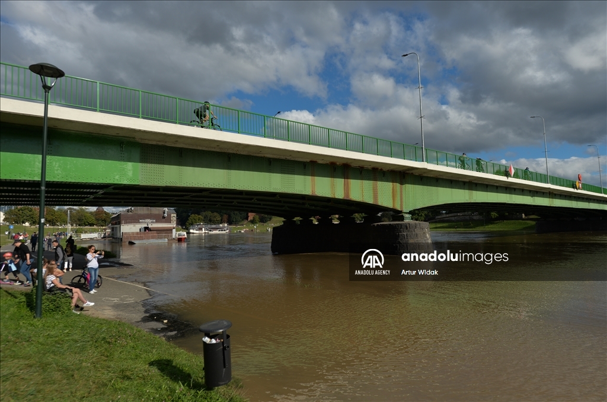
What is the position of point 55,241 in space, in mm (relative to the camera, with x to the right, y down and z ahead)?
(-9696, 1587, 13539)

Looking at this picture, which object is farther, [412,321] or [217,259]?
[217,259]

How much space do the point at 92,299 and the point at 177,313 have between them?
9.67ft

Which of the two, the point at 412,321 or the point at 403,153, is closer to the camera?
the point at 412,321

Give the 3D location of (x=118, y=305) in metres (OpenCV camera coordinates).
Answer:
(-5.30, 3.00, 9.95)

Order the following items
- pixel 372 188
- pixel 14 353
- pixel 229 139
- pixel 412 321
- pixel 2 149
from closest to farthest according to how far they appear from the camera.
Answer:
1. pixel 14 353
2. pixel 412 321
3. pixel 2 149
4. pixel 229 139
5. pixel 372 188

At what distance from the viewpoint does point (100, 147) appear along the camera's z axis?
1228cm

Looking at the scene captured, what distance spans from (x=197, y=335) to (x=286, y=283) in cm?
731

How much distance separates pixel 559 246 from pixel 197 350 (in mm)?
33560

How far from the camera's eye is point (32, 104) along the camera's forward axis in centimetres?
1003

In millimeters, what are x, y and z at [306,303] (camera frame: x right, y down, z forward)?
(102, 3208, 10805)

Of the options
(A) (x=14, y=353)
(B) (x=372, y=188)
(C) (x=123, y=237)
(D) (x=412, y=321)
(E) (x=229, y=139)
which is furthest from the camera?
(C) (x=123, y=237)

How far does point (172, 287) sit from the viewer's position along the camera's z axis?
45.3 ft

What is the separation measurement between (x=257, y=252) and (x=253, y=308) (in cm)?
2225

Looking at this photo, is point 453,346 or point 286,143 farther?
point 286,143

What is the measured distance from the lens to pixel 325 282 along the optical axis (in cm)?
1476

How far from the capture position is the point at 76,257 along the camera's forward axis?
78.0ft

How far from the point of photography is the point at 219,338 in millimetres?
4586

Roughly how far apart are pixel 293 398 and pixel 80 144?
11.3 meters

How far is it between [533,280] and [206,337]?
1437cm

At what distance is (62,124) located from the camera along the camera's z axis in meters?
11.0

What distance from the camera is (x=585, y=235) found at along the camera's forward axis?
1859 inches

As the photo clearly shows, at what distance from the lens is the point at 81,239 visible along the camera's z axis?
211 ft
